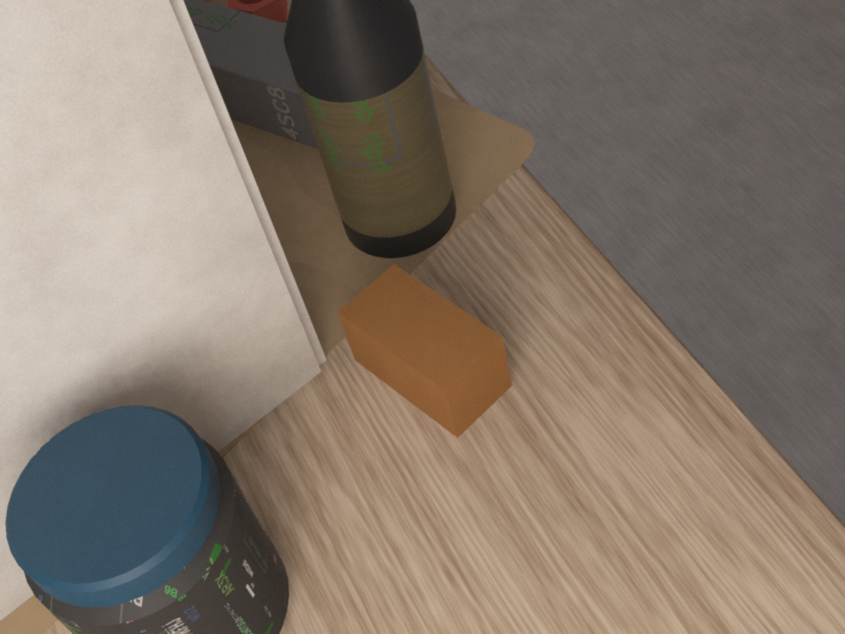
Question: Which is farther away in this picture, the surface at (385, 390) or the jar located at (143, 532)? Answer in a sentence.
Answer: Comparing the jar located at (143, 532) and the surface at (385, 390), the more distant object is the surface at (385, 390).

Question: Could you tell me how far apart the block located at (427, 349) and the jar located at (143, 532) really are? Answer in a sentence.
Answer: The Euclidean distance from the block located at (427, 349) to the jar located at (143, 532) measures 14.8cm.

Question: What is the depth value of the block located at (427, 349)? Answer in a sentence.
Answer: Relative to the camera, the block located at (427, 349) sits at a depth of 45.5cm.

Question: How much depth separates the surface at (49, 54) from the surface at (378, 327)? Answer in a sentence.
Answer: The range offset of the surface at (378, 327) beyond the surface at (49, 54) is 13.6cm.

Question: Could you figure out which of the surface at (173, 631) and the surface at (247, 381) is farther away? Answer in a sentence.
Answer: Depth comparison of the surface at (173, 631) and the surface at (247, 381): the farther is the surface at (247, 381).

